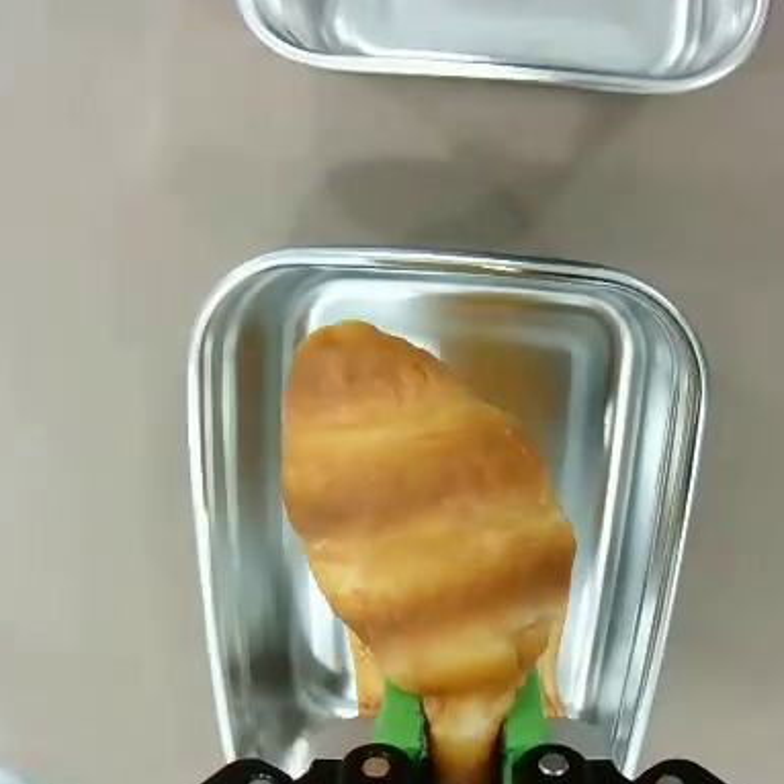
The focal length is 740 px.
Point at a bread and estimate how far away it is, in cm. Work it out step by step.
Location: (424, 514)
Edge pixels: (322, 330), (521, 683)
Apparent size = sqrt((521 - 322)**2 + (683 - 330)**2) = 405 px
True size ~ 6.7 cm
Depth = focal length * true size / apparent size = 740 * 6.7 / 405 = 12.2 cm
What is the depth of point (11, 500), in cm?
26.4
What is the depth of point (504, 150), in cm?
20.6
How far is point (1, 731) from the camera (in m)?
0.315
